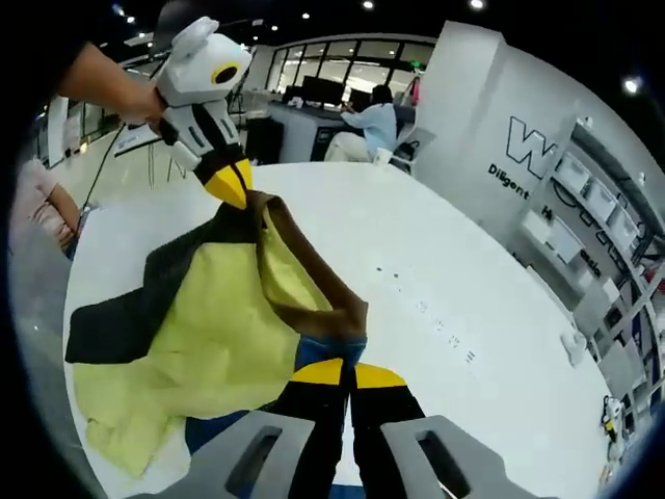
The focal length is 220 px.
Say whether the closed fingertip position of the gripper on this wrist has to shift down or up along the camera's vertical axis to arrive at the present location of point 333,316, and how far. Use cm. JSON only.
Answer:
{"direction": "up", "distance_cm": 2.1}

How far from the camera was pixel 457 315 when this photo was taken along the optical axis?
36.2 cm

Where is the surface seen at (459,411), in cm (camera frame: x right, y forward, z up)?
(16.2, 22.4, -21.3)

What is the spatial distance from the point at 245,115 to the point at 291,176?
4102 millimetres

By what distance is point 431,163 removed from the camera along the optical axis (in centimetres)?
218.9

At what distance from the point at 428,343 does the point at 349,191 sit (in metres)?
0.45

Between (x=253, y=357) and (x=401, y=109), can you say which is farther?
(x=401, y=109)

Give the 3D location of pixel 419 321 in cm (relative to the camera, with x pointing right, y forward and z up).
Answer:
(11.9, 32.8, -9.8)

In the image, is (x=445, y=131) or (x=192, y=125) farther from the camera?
(x=445, y=131)

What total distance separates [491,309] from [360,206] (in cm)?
40.7

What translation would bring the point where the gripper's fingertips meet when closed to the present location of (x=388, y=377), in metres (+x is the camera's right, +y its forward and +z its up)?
(0.008, -0.040, 0.002)

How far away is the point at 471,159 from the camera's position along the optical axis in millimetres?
1927

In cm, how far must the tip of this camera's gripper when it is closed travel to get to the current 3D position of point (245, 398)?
13.6

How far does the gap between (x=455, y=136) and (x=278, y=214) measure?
2437 mm

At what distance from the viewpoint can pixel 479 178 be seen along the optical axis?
1.95 metres

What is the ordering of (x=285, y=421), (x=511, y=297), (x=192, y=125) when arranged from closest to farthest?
1. (x=285, y=421)
2. (x=192, y=125)
3. (x=511, y=297)

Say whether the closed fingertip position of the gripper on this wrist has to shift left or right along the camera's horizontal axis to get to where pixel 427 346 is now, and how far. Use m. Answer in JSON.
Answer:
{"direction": "right", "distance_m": 0.113}

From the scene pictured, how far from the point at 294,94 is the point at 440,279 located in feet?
8.88

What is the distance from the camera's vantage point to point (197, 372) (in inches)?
6.71

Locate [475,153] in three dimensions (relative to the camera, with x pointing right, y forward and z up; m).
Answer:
(1.415, 1.870, 1.157)

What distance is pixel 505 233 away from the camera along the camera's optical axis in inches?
75.45

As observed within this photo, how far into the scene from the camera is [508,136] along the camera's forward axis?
1.53m

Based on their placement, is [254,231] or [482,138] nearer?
[254,231]

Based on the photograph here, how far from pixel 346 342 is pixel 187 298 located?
19.4 cm

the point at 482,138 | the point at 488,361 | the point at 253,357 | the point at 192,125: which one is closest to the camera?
the point at 192,125

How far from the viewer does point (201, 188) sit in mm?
430

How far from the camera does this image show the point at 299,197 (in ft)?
1.66
